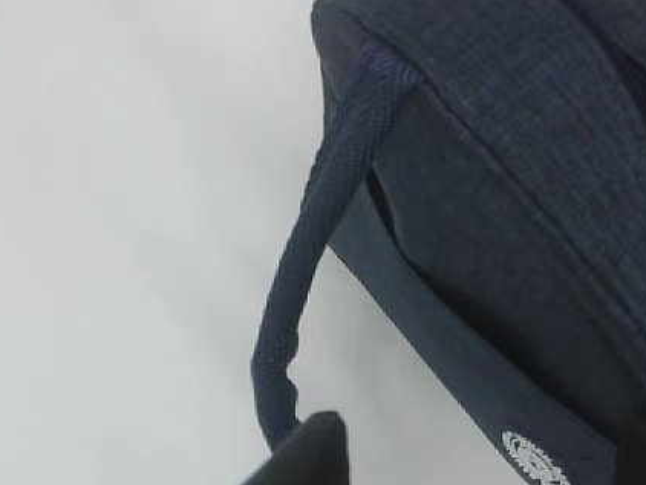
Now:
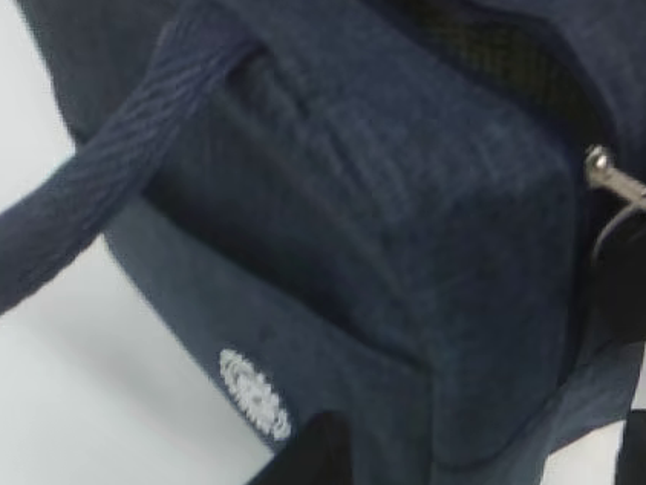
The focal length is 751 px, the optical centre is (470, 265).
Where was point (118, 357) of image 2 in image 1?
[327, 318]
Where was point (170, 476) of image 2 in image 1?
[360, 441]
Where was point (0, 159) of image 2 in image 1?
[237, 87]
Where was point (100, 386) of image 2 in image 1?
[309, 342]
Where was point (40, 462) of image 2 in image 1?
[253, 400]
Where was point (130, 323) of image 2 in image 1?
[341, 288]
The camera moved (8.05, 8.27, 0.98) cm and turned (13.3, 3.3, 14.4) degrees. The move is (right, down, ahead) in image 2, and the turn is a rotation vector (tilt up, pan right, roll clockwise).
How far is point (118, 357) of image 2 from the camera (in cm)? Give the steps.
Match in image 1: (327, 318)
Lens distortion: small
Without the rotation = (327, 318) rotated by (-13.3, -3.3, -14.4) degrees = (315, 542)
Disparity in x = 315 - 118 = 197 px
Pixels from centre = 315 - 470 = -155 px
Depth = (focal length · move right - pixels from centre · move ahead) / disparity = (751 · 8.05 - (-155) · 0.98) / 197 = (6045.55 - (-151.9)) / 197 = 6197.45 / 197 = 31.5 cm
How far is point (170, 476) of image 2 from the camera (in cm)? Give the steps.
Match in image 1: (360, 441)
Lens distortion: small
Without the rotation = (360, 441) rotated by (-13.3, -3.3, -14.4) degrees = (379, 671)
Disparity in x = 379 - 170 = 209 px
Pixels from centre = 379 - 470 = -91 px
Depth = (focal length · move right - pixels from centre · move ahead) / disparity = (751 · 8.05 - (-91) · 0.98) / 209 = (6045.55 - (-89.18)) / 209 = 6134.73 / 209 = 29.4 cm
